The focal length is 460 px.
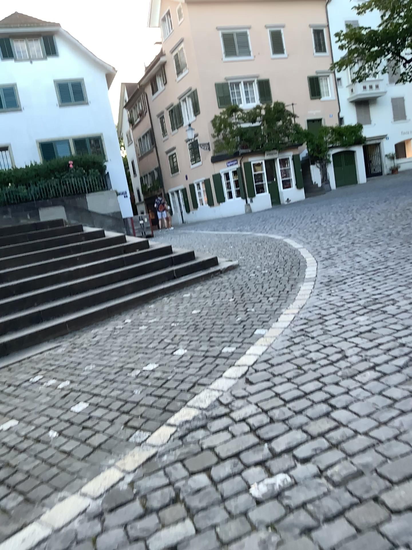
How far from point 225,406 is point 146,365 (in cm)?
111

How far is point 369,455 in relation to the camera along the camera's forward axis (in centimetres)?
203

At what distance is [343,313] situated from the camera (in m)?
4.10

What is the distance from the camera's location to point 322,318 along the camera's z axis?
4113 mm

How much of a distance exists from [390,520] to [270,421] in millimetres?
923

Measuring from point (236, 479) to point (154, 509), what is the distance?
0.38 m

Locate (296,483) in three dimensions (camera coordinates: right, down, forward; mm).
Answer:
(391, 918, 1961)

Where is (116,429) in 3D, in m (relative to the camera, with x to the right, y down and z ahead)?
(-0.54, 0.97, 2.75)

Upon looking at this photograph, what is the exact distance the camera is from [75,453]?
2.56 meters

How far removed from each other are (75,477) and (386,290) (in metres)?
3.40

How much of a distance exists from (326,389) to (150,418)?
42.9 inches

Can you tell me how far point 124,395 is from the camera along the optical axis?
3203mm

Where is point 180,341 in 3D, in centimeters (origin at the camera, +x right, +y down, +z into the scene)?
(-23, 67, 424)

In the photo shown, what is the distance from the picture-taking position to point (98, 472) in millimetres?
2348

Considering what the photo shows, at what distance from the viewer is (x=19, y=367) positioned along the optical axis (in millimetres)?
4180

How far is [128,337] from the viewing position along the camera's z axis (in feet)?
15.2

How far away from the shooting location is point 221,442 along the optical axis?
2.41 m
